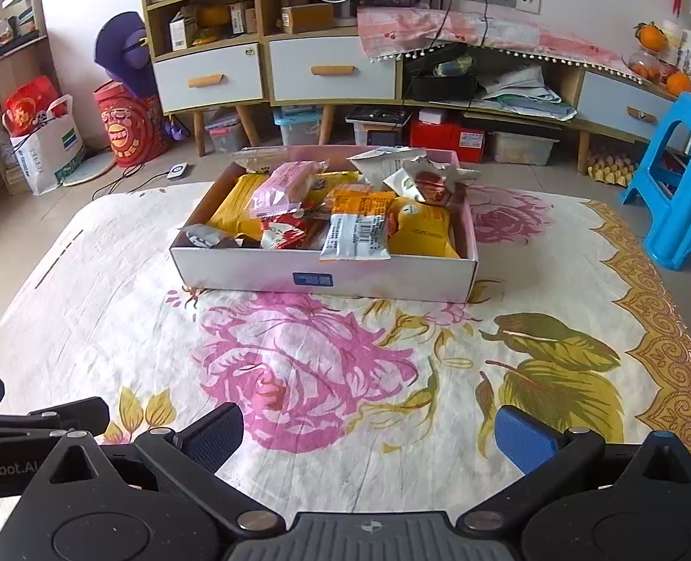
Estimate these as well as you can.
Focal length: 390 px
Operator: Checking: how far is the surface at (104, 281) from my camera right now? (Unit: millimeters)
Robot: Approximately 363 mm.
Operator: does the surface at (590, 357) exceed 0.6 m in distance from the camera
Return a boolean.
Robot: False
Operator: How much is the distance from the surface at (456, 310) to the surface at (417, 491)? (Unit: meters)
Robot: Approximately 0.150 m.
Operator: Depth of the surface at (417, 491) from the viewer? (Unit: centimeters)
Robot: Approximately 20.1 cm.
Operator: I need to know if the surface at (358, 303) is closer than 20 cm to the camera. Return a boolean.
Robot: False
